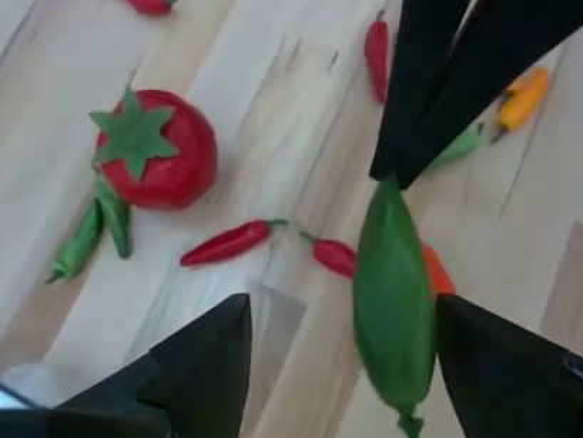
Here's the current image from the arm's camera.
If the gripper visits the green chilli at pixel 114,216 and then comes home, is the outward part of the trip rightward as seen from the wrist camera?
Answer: No
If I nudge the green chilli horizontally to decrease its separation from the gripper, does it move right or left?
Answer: Right
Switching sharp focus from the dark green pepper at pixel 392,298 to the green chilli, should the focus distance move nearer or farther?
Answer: Farther
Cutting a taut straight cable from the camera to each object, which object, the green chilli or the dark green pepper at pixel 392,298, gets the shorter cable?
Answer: The dark green pepper
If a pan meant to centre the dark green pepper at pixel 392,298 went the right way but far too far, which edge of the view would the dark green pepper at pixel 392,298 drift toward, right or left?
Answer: Left
